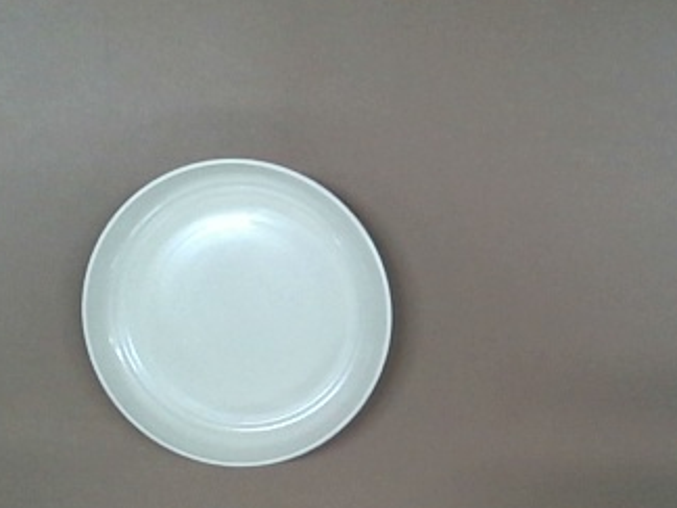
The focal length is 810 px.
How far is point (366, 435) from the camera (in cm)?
54.8
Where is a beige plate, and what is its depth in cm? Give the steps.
Position in the image: (237, 312)
Edge pixels: (82, 313), (391, 313)
Span in pixels = 391 − 82 = 309 px
Actual span ≈ 19.8 cm
Distance = focal length × actual span ÷ span in pixels = 810 × 19.8 ÷ 309 = 51.9 cm
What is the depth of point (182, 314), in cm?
53.4
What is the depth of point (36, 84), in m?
0.52
